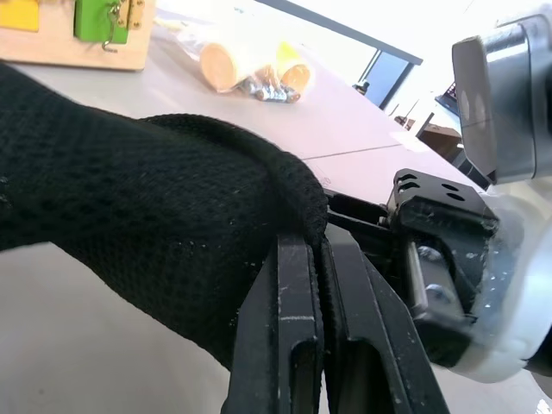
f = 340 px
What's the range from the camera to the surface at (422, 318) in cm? 9
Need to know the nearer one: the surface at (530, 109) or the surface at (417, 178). surface at (530, 109)
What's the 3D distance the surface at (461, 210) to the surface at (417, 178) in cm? 3
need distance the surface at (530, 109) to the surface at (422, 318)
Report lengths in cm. 6
